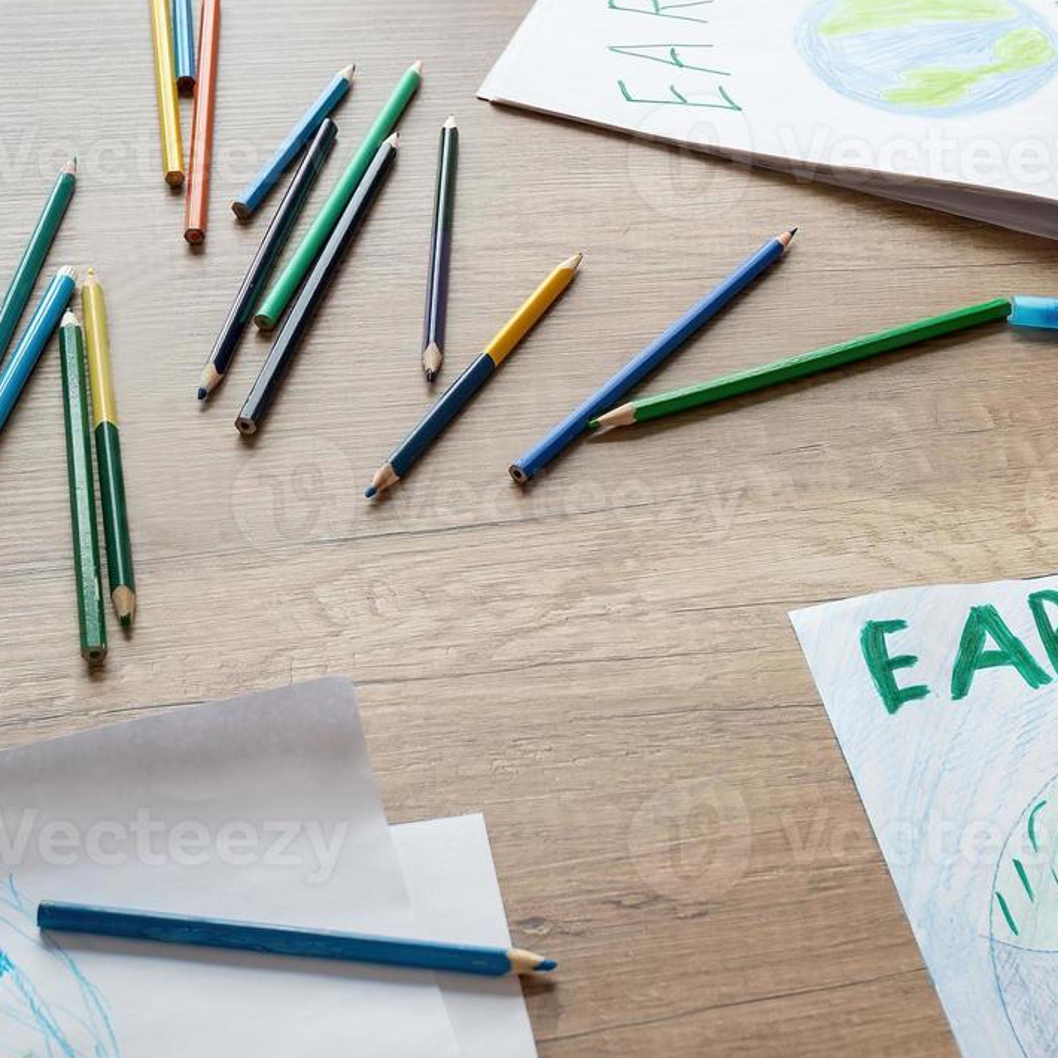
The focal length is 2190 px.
Input: Okay, and how long is the green colored pencil at (805, 364) (inches)? Digits only.
Output: 6.8
Input: In the real world, how wide is the colored pencil at (283, 941) (inches)? Digits only.
Output: 0.3
Input: How long is the colored pencil at (283, 941) in actual size (inches)? Digits only.
Output: 6.5
